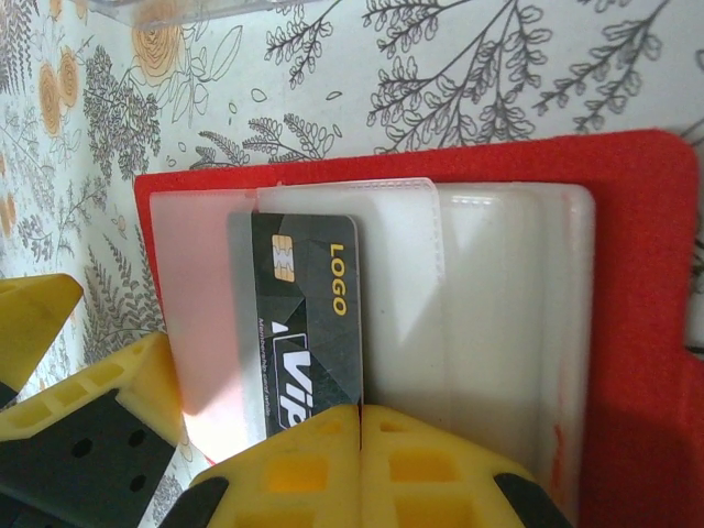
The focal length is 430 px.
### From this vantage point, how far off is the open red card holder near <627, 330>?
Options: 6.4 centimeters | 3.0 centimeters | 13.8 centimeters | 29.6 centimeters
6.4 centimeters

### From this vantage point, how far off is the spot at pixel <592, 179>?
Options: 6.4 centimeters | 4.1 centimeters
6.4 centimeters

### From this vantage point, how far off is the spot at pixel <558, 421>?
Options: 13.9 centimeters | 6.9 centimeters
6.9 centimeters

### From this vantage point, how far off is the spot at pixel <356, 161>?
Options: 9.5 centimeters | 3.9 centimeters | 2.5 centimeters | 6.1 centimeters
9.5 centimeters

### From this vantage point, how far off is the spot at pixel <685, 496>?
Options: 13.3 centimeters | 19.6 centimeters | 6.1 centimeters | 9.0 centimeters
6.1 centimeters

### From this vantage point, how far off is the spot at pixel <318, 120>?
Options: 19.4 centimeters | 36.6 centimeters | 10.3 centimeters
10.3 centimeters

